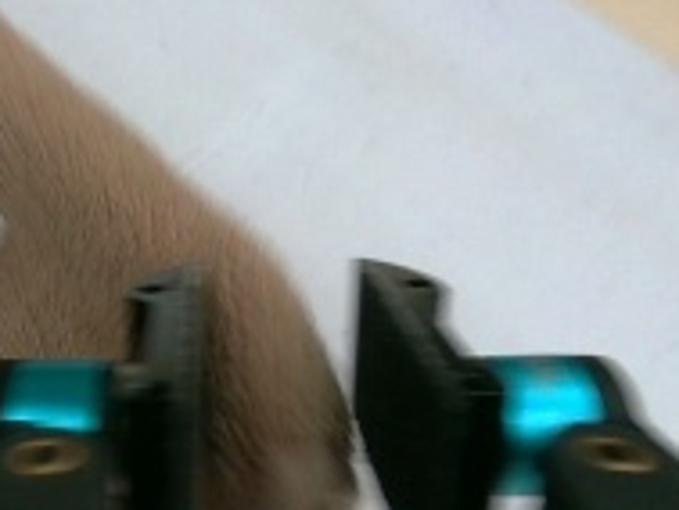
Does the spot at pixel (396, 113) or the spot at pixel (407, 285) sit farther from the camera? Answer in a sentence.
Of the spot at pixel (396, 113) and the spot at pixel (407, 285), the one farther from the camera is the spot at pixel (396, 113).
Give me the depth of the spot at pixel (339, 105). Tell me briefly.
The spot at pixel (339, 105) sits 0.252 m from the camera.
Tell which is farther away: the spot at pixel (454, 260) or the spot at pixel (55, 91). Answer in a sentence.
Comparing how far the spot at pixel (454, 260) and the spot at pixel (55, 91) are from the camera, the farther is the spot at pixel (454, 260).
